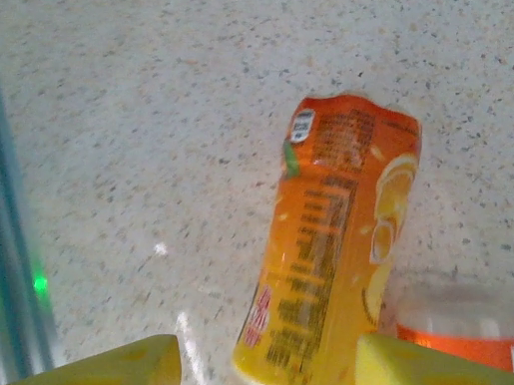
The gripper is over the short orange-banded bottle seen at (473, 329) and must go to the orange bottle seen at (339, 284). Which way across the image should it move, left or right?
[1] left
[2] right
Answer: [1]
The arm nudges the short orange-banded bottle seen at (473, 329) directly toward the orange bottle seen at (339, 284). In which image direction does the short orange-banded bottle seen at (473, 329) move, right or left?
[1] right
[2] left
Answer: [2]
